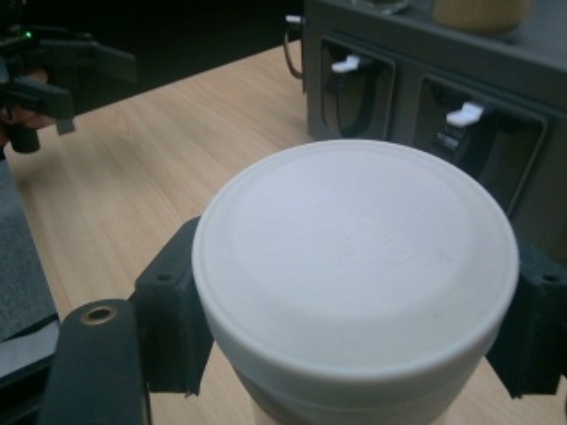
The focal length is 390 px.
The point at (341, 91) is farther from the camera than the point at (479, 234) by 264mm.
Between the point at (137, 264) and the point at (268, 241), the distance is 296mm.
The point at (268, 241) sits 71mm from the camera.
